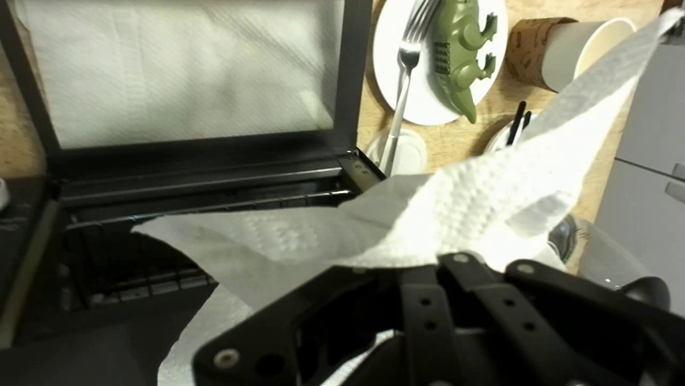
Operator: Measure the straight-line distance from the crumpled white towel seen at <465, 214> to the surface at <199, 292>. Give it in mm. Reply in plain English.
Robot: The 3D distance between the crumpled white towel seen at <465, 214> and the surface at <199, 292> comes to 188 mm.
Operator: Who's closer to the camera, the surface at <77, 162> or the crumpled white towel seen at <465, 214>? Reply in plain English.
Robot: Looking at the surface at <77, 162> and the crumpled white towel seen at <465, 214>, what sits nearer the lens is the crumpled white towel seen at <465, 214>.
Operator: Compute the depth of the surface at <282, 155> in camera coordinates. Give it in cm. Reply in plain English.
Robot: Measured from the camera, the surface at <282, 155> is 40.1 cm away.
